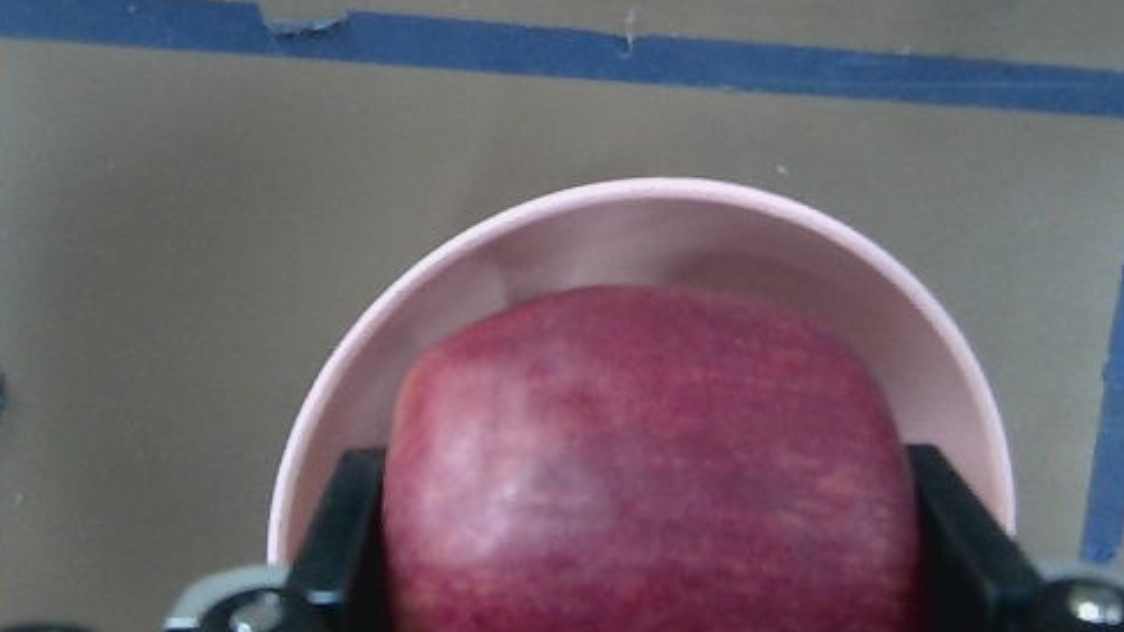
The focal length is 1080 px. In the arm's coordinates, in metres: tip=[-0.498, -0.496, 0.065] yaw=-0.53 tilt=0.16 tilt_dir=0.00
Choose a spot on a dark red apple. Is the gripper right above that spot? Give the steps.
Dark red apple: pixel (656, 540)
Spot straight below the gripper: (636, 504)
Gap right in the picture ≈ -0.004 m
Gap up in the picture ≈ 0.011 m, after correcting for the viewing angle (in raw pixels, the point is below the landing spot)
Picture right, in the arm's axes = (cos(yaw), sin(yaw)) = (cos(-0.53), sin(-0.53)) = (0.863, -0.506)
Picture up, in the arm's axes = (-sin(yaw), cos(yaw)) = (0.506, 0.863)
Move = gap right × picture right + gap up × picture up = -0.004 × (0.863, -0.506) + 0.011 × (0.506, 0.863) = (0.002, 0.012) m
New position = tip + move = (-0.498, -0.496) + (0.002, 0.012) = (-0.496, -0.484) m
Length of the move = √(0.002² + 0.012²) = 0.012 m
Lined up (within 0.02 m)? 0.012 < 0.02, so yes
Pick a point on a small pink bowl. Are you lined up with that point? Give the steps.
Small pink bowl: pixel (695, 234)
Spot straight below the gripper: (636, 504)
Gap right in the picture ≈ 0.022 m
Gap up in the picture ≈ 0.034 m
Picture right, in the arm's axes = (cos(yaw), sin(yaw)) = (cos(-0.53), sin(-0.53)) = (0.863, -0.506)
Picture up, in the arm's axes = (-sin(yaw), cos(yaw)) = (0.506, 0.863)
Move = gap right × picture right + gap up × picture up = 0.022 × (0.863, -0.506) + 0.034 × (0.506, 0.863) = (0.036, 0.018) m
New position = tip + move = (-0.498, -0.496) + (0.036, 0.018) = (-0.462, -0.478) m
Length of the move = √(0.036² + 0.018²) = 0.040 m
Lined up (within 0.02 m)? 0.040 ≥ 0.02, so no
